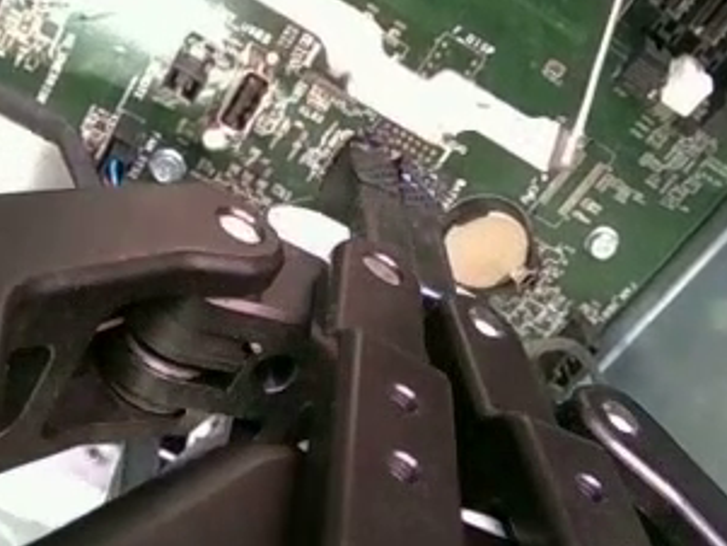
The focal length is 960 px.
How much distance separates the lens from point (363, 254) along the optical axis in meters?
0.12

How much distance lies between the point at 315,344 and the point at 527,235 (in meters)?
0.12

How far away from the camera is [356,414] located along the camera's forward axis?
87 mm

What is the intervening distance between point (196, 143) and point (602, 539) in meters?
0.14

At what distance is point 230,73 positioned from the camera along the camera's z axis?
201 millimetres

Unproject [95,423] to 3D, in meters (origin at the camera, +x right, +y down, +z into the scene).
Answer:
(-0.030, 0.017, 0.105)

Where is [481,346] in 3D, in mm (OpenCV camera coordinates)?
(15, 9, 124)

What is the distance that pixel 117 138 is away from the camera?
0.21 metres

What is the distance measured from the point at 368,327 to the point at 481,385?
17 millimetres

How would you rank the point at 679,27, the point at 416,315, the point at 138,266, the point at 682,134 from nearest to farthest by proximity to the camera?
the point at 138,266 → the point at 416,315 → the point at 679,27 → the point at 682,134

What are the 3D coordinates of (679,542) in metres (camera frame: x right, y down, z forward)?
(0.036, 0.031, 0.111)

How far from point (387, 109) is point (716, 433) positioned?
9.4cm

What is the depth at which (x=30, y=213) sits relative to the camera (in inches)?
3.72

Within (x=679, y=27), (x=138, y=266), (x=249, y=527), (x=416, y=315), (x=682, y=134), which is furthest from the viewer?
(x=682, y=134)

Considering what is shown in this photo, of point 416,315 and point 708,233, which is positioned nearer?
point 416,315

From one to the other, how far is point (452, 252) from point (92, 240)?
13.2 centimetres

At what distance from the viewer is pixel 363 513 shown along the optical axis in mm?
74

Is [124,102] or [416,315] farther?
[124,102]

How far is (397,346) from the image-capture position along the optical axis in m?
0.11

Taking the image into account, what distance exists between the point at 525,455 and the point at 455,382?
0.02m

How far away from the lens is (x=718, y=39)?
198mm

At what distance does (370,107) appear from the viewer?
0.21 m
